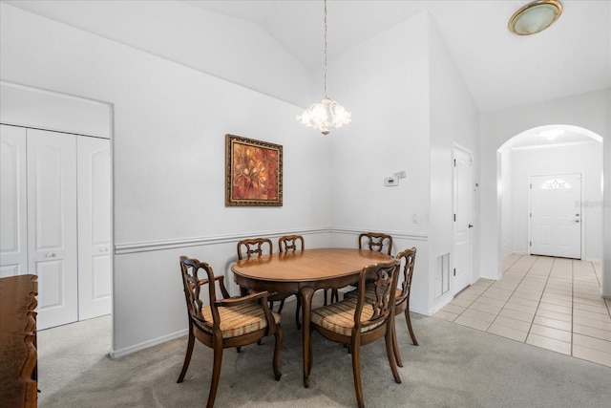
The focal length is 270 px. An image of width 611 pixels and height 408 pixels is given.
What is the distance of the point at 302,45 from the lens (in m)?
3.79

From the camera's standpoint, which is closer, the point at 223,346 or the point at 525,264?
the point at 223,346

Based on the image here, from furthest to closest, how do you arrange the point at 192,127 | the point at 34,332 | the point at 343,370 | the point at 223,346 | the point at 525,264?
the point at 525,264 → the point at 192,127 → the point at 343,370 → the point at 223,346 → the point at 34,332

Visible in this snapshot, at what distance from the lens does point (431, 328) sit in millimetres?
2801

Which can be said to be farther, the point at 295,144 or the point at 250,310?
the point at 295,144

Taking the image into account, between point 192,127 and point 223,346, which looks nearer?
point 223,346

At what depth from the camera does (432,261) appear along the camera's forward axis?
3.16 metres

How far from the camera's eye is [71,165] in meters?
3.05

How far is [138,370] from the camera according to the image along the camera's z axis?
6.98ft

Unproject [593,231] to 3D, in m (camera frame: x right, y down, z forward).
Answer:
(6.32, 0.61, 5.96)

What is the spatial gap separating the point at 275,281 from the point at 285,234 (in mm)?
1772

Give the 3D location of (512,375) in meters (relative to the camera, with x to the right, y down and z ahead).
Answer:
(1.55, 1.28, 2.03)

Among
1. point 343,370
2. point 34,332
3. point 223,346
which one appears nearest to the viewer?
point 34,332

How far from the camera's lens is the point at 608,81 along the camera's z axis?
11.8 ft

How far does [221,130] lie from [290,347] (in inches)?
91.8

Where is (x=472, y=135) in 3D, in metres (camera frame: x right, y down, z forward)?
(2.73, -1.13, 4.45)

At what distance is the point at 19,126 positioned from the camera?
108 inches

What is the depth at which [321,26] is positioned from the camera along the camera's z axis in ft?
11.4

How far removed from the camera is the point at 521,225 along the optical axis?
6980mm

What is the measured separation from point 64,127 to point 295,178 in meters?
2.69

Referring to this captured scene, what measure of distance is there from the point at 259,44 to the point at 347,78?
4.24ft

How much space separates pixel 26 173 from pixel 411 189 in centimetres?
417

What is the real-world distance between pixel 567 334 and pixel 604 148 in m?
2.75
